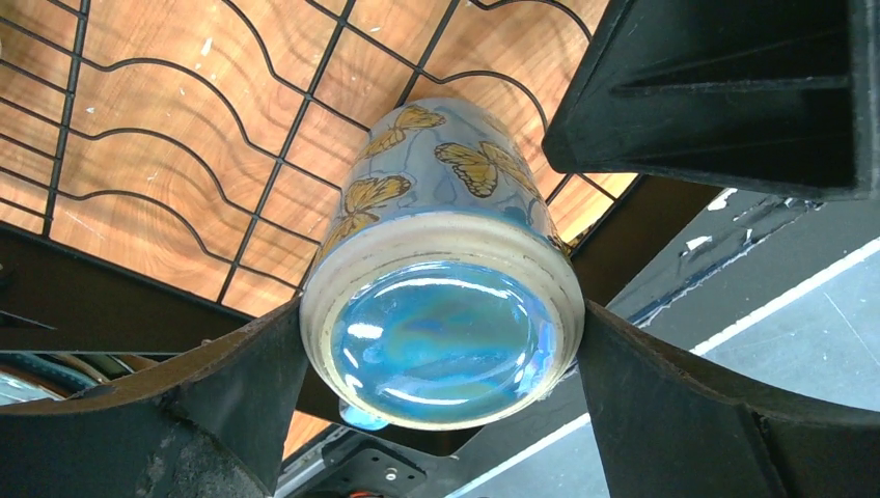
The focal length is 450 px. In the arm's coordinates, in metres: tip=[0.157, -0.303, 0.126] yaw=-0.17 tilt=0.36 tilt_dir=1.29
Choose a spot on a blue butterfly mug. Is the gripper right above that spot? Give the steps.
Blue butterfly mug: pixel (441, 310)
Where the gripper would land: (443, 305)
Gap right in the picture: about -0.001 m
Gap up in the picture: about 0.018 m
Picture right, in the arm's axes = (cos(yaw), sin(yaw)) = (cos(-0.17), sin(-0.17)) = (0.986, -0.169)
Picture up, in the arm's axes = (-sin(yaw), cos(yaw)) = (0.169, 0.986)
Move = gap right * picture right + gap up * picture up = -0.001 * (0.986, -0.169) + 0.018 * (0.169, 0.986) = (0.002, 0.018) m
Goal = tip + move = (0.157, -0.303) + (0.002, 0.018) = (0.159, -0.285) m
Distance to move = sqrt(0.002^2 + 0.018^2) = 0.018 m
Lined up (within 0.02 m)? 0.018 < 0.02, so yes
